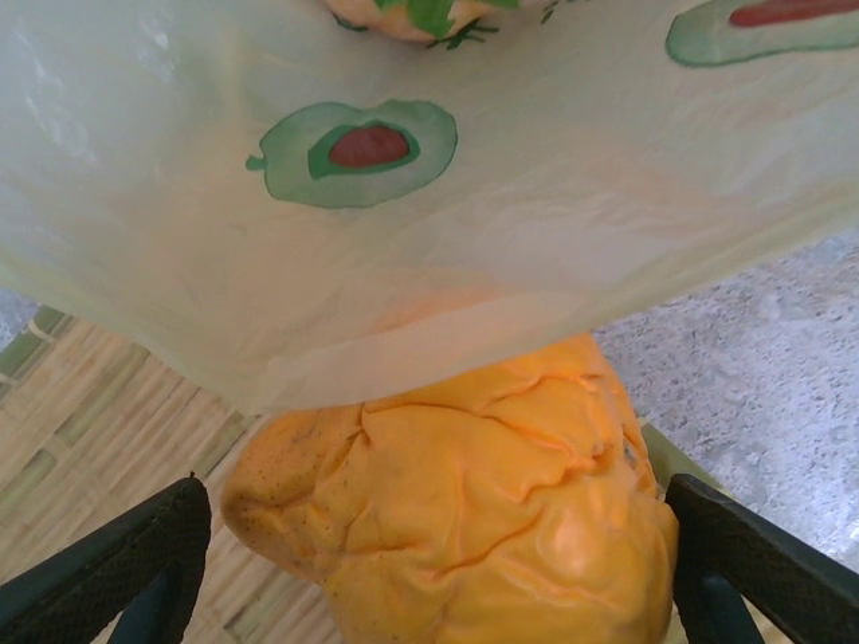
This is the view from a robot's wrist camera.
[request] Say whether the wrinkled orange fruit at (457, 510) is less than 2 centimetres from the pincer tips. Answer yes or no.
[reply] no
